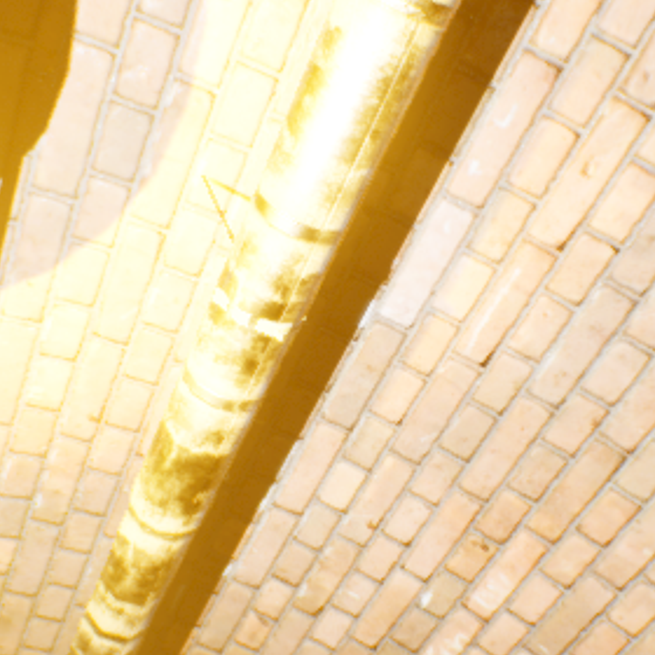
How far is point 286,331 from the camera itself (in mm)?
1174

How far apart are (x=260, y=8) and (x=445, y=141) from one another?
1.36ft

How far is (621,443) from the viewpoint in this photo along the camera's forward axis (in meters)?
1.61

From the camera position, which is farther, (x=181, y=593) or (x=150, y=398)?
(x=181, y=593)

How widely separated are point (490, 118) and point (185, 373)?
0.73 m

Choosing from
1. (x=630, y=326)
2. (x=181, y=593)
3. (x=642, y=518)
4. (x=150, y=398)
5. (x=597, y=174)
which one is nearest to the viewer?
(x=597, y=174)

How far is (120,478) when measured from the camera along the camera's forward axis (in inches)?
76.2

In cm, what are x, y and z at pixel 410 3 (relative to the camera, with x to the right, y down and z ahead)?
(10, -39, 90)

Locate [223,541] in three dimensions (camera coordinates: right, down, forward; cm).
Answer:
(-27, 58, 204)

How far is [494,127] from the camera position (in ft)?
4.63

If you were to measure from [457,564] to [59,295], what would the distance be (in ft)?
3.78

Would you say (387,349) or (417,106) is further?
(387,349)

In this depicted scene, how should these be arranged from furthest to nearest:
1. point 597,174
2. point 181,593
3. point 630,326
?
point 181,593 > point 630,326 > point 597,174

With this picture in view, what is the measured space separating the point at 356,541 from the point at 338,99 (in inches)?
51.2

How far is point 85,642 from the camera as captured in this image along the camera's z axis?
1602mm

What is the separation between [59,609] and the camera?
7.25ft

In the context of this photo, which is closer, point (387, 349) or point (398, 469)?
point (387, 349)

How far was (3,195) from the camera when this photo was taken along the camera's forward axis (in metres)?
1.48

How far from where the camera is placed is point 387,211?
1522 mm

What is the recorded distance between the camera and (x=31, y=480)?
6.31ft

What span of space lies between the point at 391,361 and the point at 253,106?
2.06ft

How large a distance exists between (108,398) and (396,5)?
1.21m

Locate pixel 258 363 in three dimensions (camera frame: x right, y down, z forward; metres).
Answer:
(-0.11, 0.06, 1.19)
